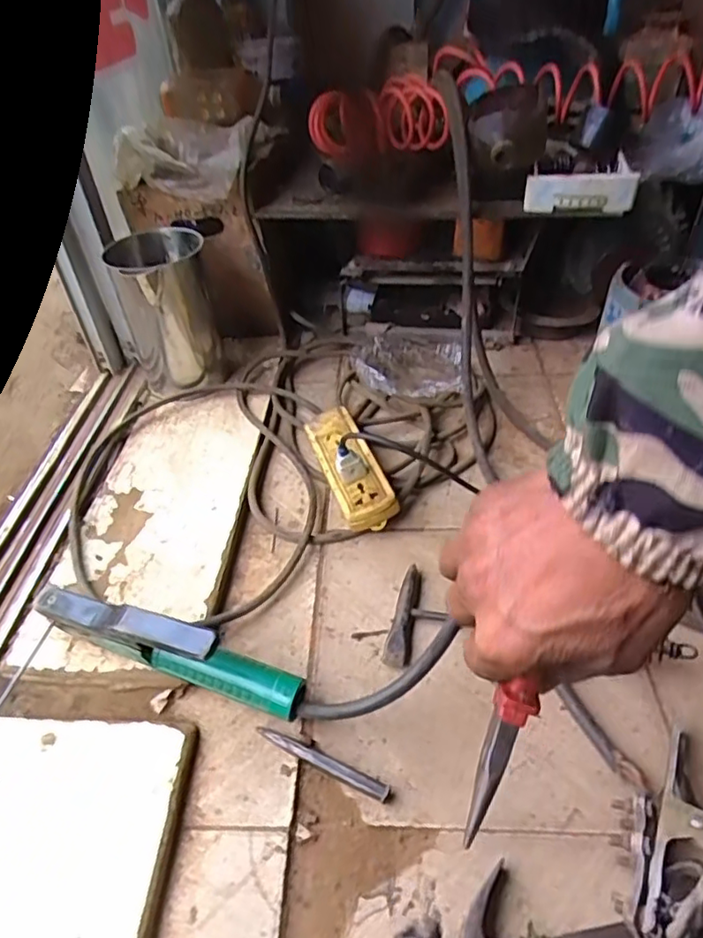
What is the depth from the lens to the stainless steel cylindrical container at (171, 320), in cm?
86.8
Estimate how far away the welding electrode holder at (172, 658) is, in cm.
52.6
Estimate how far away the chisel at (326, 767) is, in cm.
48.7
